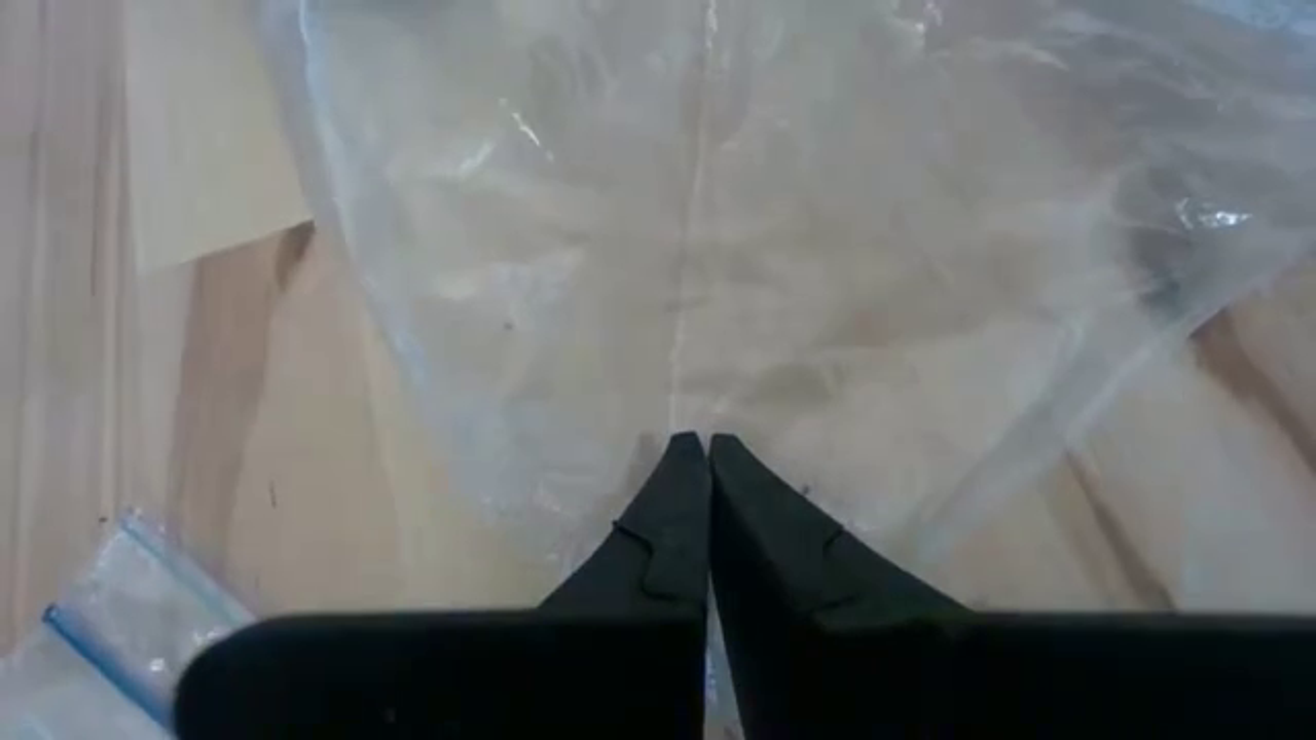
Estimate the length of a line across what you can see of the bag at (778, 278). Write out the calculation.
Actual span ~ 15.6 cm
Opposite edges: (360, 278), (1269, 278)
Span in pixels = 1269 - 360 = 909 px
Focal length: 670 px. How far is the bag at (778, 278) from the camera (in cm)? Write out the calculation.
Distance = focal length * actual span / span in pixels = 670 * 15.6 / 909 = 11.5 cm
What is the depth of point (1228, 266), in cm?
10.5
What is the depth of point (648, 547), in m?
0.070
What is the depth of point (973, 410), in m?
0.108
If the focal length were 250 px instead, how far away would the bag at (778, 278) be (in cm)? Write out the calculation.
Distance = focal length * actual span / span in pixels = 250 * 15.6 / 909 = 4.3 cm
